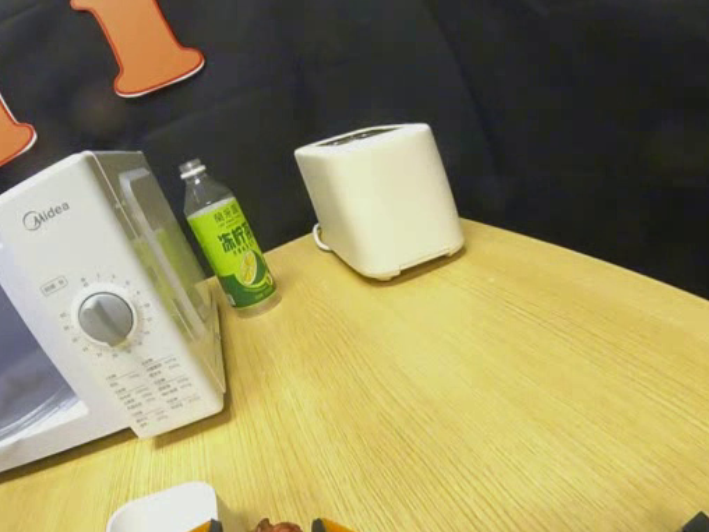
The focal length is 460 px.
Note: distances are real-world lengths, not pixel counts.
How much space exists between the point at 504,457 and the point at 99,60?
804 mm

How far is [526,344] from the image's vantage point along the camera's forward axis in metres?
0.317

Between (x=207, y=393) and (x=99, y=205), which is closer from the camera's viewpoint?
(x=99, y=205)

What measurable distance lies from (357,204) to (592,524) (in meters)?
0.355

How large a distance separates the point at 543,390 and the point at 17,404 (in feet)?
1.616

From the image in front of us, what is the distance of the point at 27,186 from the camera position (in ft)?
0.737

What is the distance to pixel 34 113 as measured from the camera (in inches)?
22.15

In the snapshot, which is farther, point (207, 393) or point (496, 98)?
point (496, 98)

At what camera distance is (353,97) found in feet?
2.477

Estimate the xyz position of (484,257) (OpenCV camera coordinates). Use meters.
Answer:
(0.144, -0.014, 0.475)

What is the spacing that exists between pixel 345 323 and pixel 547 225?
556 millimetres

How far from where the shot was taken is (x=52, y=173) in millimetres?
229

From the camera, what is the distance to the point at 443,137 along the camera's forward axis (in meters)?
0.828

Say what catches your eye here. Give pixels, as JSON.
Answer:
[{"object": "white tray", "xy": [154, 517]}]

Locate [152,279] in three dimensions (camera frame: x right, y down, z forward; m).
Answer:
(-0.136, 0.008, 0.278)

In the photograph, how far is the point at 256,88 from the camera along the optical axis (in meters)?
0.696

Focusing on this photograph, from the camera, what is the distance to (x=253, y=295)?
0.497 meters
